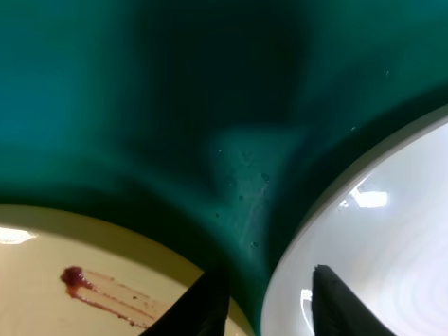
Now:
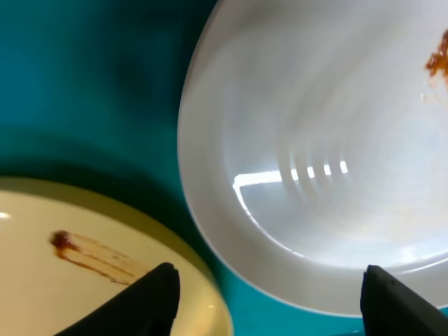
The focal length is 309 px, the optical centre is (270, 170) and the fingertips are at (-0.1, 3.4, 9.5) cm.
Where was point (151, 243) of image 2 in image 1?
[178, 289]
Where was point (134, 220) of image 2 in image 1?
[156, 257]
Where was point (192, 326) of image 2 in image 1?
out of view
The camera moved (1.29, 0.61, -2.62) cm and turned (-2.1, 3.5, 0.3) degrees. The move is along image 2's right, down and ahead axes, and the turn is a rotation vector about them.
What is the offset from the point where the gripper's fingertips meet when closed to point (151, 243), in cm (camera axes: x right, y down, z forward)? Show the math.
Same point in image 1: (178, 289)
Lens distortion: small
Without the rotation = (178, 289) rotated by (2.1, -3.5, -0.3) degrees = (159, 279)
Parallax in y = 279 - 243 = 36 px
Pixels from centre = 279 - 170 = 109 px
Depth = (focal length * move down - pixels from centre * move ahead) / parallax = (309 * 0.61 - 109 * (-2.62)) / 36 = (188.49 - (-285.58)) / 36 = 474.07 / 36 = 13.2 cm
Right of the camera = (x - centre x) * depth / focal length = (151 - 270) * 13.2 / 309 = -5.1 cm
Down from the camera = (y - centre y) * depth / focal length = (243 - 170) * 13.2 / 309 = 3.1 cm
From the fingertips = (right, down, depth) - fingertips = (-5.1, 3.1, 13.2) - (-0.1, 3.4, 9.5) = (-5.0, -0.3, 3.7) cm
Is that point where the fingertips would close? no
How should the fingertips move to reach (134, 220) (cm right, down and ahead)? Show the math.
Same point in image 1: (156, 257)
Lens distortion: small
Without the rotation = (156, 257) rotated by (2.1, -3.5, -0.3) degrees = (136, 248)
Parallax in y = 248 - 220 = 28 px
Pixels from centre = 248 - 170 = 78 px
Depth = (focal length * move down - pixels from centre * move ahead) / parallax = (309 * 0.61 - 78 * (-2.62)) / 28 = (188.49 - (-204.36)) / 28 = 392.85 / 28 = 14.0 cm
Right of the camera = (x - centre x) * depth / focal length = (134 - 270) * 14.0 / 309 = -6.2 cm
Down from the camera = (y - centre y) * depth / focal length = (220 - 170) * 14.0 / 309 = 2.3 cm
From the fingertips = (right, down, depth) - fingertips = (-6.2, 2.3, 14.0) - (-0.1, 3.4, 9.5) = (-6.1, -1.1, 4.5) cm
Is that point where the fingertips would close? no
